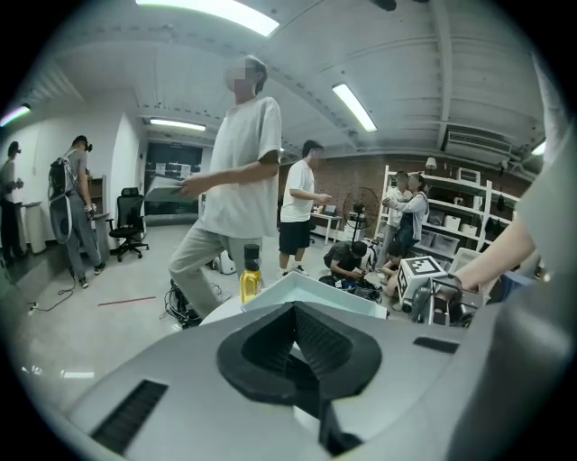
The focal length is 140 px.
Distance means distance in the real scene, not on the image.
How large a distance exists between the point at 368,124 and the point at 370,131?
2.963ft

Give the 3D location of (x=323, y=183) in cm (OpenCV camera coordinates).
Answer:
(98.8, -148.4, 392.6)

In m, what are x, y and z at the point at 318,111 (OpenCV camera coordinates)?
(0.482, -2.079, 1.854)

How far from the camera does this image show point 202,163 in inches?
152.72

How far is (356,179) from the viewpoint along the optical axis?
3.193m

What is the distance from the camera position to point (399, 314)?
1136 mm

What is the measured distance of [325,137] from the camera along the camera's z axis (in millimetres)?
3041

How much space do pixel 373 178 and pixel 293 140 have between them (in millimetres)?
2470

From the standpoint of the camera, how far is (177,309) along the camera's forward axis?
2.772 ft

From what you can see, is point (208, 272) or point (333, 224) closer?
point (208, 272)

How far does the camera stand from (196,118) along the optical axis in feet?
7.099

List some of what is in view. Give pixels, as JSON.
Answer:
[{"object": "table", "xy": [226, 311]}]

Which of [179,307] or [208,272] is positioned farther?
[208,272]

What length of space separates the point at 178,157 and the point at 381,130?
5708 millimetres

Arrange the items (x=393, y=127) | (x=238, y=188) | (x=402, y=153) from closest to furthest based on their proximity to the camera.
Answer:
1. (x=238, y=188)
2. (x=393, y=127)
3. (x=402, y=153)

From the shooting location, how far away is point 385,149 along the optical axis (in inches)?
98.28

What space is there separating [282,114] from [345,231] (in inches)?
117.61

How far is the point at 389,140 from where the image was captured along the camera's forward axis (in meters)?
2.331
